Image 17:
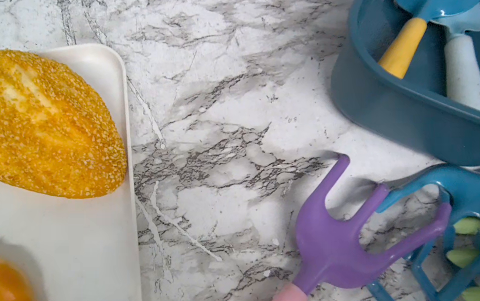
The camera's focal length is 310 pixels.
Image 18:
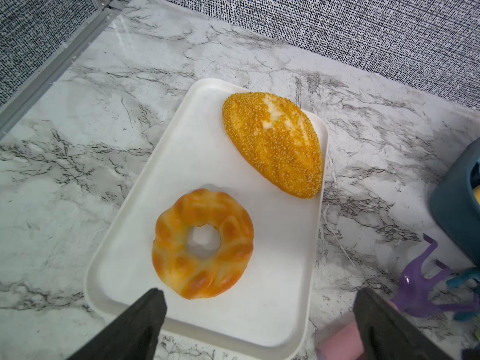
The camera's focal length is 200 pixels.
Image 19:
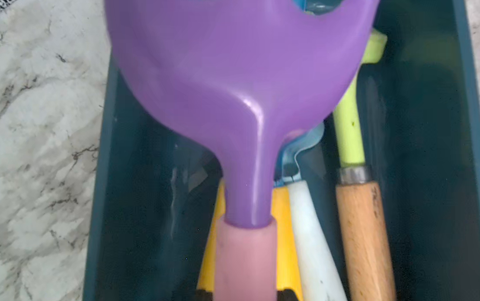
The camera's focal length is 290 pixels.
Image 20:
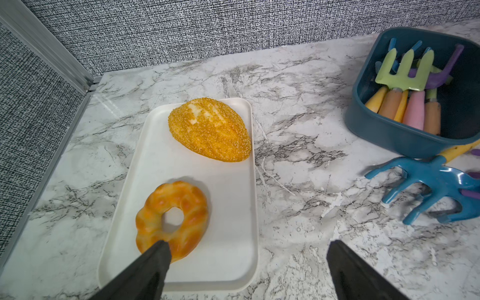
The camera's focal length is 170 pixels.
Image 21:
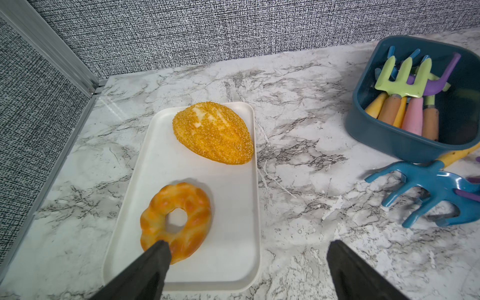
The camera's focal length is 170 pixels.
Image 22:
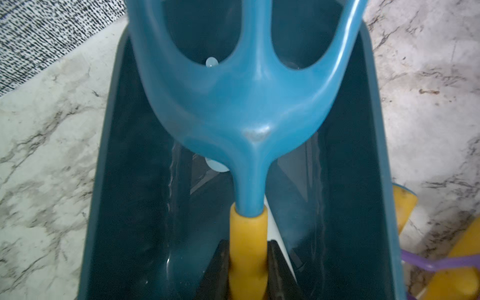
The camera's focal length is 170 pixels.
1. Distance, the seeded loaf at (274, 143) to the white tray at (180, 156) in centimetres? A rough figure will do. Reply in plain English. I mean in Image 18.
The segment joining the seeded loaf at (274, 143) and the white tray at (180, 156) has a length of 12 centimeters.
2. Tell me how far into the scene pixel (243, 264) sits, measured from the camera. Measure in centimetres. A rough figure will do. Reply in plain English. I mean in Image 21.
Measured from the camera, pixel (243, 264) is 22 centimeters away.
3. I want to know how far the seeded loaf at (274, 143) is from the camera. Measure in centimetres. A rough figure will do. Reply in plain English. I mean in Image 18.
In camera coordinates, the seeded loaf at (274, 143) has a depth of 23 centimeters.
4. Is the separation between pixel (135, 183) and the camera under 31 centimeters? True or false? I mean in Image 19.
true
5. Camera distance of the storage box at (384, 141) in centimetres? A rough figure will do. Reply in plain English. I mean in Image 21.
Looking through the camera, the storage box at (384, 141) is about 26 centimeters away.
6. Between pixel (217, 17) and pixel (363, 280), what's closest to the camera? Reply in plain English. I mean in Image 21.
Of pixel (217, 17) and pixel (363, 280), the shallower in depth is pixel (363, 280).
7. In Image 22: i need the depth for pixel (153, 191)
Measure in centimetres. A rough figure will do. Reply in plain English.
Seen from the camera, pixel (153, 191) lies at a depth of 13 centimeters.
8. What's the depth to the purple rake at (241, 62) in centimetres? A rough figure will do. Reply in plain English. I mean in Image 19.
Along the camera's viewing axis, the purple rake at (241, 62) is 6 centimeters out.
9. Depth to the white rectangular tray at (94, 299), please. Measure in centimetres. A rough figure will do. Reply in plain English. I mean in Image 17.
Looking through the camera, the white rectangular tray at (94, 299) is about 19 centimeters away.
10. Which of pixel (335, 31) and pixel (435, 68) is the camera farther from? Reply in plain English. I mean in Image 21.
When pixel (335, 31) and pixel (435, 68) are compared by camera distance, the farther is pixel (335, 31).
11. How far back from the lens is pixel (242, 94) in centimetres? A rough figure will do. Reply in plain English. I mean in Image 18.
Seen from the camera, pixel (242, 94) lies at a depth of 27 centimeters.
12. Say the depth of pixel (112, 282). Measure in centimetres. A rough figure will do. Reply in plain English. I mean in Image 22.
The depth at pixel (112, 282) is 10 centimeters.
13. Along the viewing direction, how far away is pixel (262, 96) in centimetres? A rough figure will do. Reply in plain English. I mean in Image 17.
Measured from the camera, pixel (262, 96) is 29 centimeters away.
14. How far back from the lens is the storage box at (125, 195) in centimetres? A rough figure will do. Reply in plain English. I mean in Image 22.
The depth of the storage box at (125, 195) is 11 centimeters.
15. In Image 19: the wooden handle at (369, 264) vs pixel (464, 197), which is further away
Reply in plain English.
When the wooden handle at (369, 264) and pixel (464, 197) are compared by camera distance, the farther is the wooden handle at (369, 264).
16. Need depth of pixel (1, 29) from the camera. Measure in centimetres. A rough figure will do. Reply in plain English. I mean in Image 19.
Measured from the camera, pixel (1, 29) is 21 centimeters away.
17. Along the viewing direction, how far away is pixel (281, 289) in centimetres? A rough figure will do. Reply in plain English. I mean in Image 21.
The depth at pixel (281, 289) is 21 centimeters.
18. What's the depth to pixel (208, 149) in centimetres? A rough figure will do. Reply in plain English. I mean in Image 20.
From the lens, pixel (208, 149) is about 27 centimeters away.
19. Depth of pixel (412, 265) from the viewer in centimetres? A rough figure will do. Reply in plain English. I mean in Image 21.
The estimated depth of pixel (412, 265) from the camera is 21 centimeters.
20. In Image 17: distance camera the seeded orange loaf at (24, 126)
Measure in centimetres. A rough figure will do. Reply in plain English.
The estimated depth of the seeded orange loaf at (24, 126) from the camera is 18 centimeters.
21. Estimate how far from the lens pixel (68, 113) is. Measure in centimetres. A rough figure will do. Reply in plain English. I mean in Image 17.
Looking through the camera, pixel (68, 113) is about 20 centimeters away.
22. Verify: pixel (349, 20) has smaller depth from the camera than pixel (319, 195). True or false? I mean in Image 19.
true
